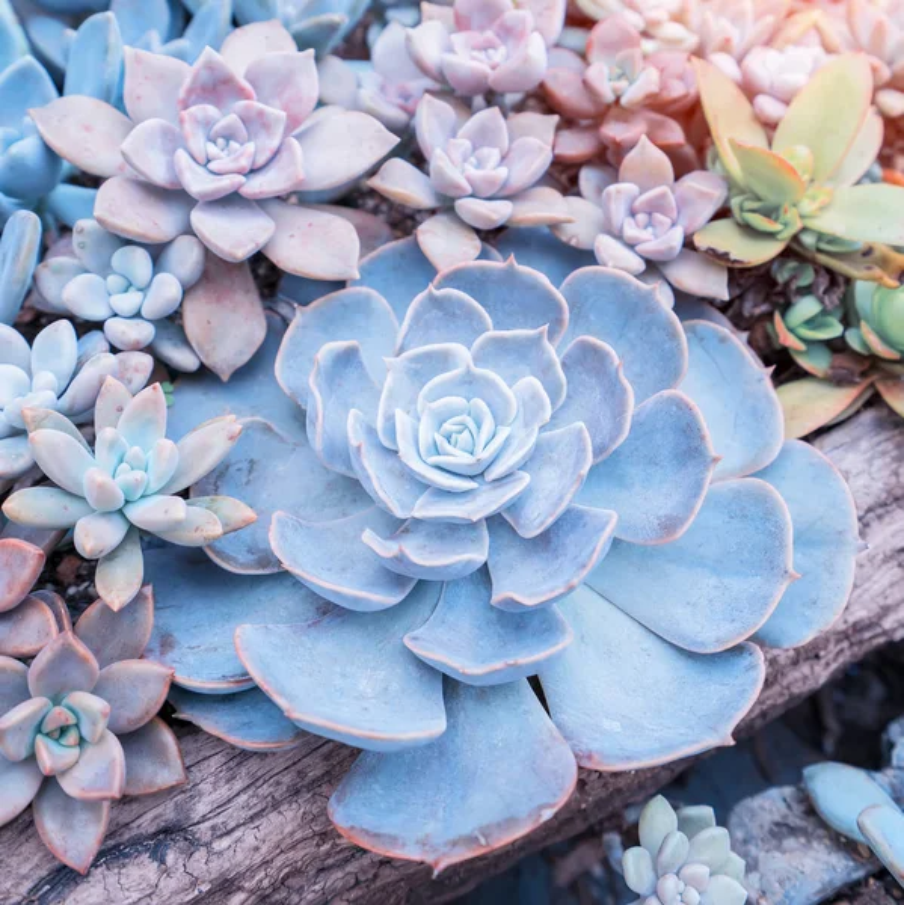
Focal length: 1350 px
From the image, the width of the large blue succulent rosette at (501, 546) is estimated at 18.5 cm.
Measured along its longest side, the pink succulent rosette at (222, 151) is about 9.6 cm.
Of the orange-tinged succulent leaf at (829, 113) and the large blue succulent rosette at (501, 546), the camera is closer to the large blue succulent rosette.
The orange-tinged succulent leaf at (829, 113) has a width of 2.2 cm.
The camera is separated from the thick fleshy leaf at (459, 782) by 34.2 cm.
